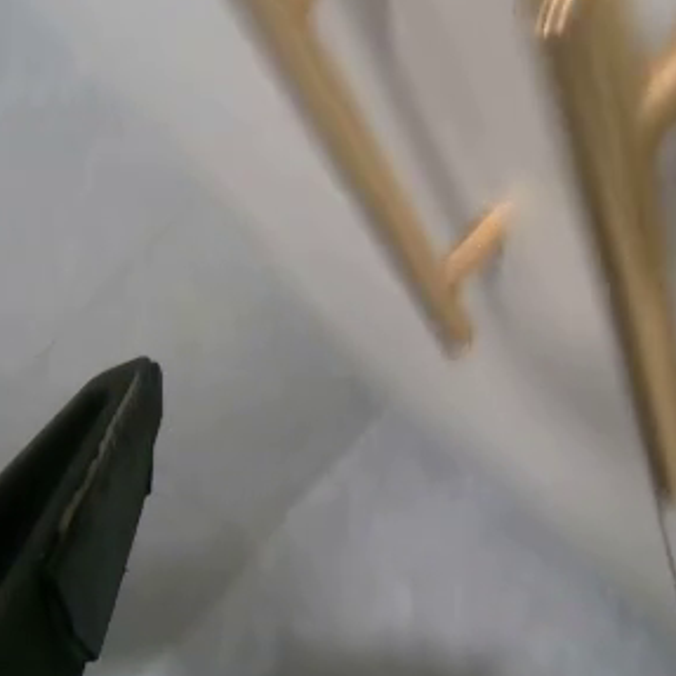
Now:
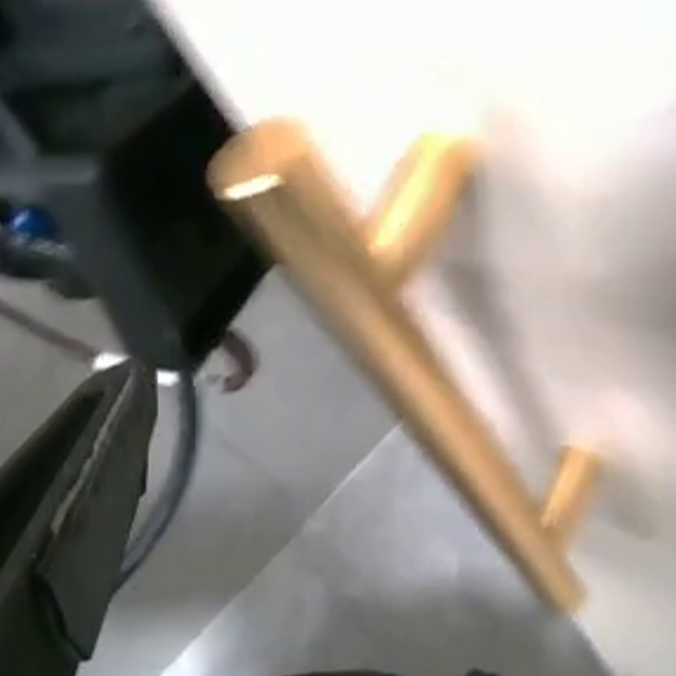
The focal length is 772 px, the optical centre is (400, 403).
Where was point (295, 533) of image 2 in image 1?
[246, 567]
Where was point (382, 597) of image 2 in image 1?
[335, 635]
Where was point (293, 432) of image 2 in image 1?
[241, 471]
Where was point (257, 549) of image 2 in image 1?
[206, 585]
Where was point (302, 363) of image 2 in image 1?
[249, 405]
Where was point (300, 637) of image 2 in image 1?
[250, 673]
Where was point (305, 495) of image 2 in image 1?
[255, 530]
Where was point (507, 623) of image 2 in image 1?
[460, 670]
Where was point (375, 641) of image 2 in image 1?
out of view
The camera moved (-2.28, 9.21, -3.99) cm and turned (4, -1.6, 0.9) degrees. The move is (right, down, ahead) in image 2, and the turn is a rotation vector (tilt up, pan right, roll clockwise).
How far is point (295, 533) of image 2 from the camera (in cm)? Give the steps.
In image 1: (246, 567)
Lens distortion: small
With the camera's turn undone = (246, 567) rotated by (-4, 1.6, -0.9) degrees = (269, 626)
Shift in y = 626 - 533 = 93 px
Pixels from centre = 626 - 403 = 223 px
Depth = (focal length × move down - pixels from centre × move ahead) / shift = (772 × 9.21 - 223 × (-3.99)) / 93 = (7110.12 - (-889.77)) / 93 = 7999.89 / 93 = 86.0 cm
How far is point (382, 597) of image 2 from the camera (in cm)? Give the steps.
In image 1: (335, 635)
Lens distortion: small
With the camera's turn undone = (335, 635) rotated by (-4, 1.6, -0.9) degrees = (360, 695)
Shift in y = 695 - 597 = 98 px
Pixels from centre = 695 - 403 = 292 px
Depth = (focal length × move down - pixels from centre × move ahead) / shift = (772 × 9.21 - 292 × (-3.99)) / 98 = (7110.12 - (-1165.08)) / 98 = 8275.2 / 98 = 84.4 cm
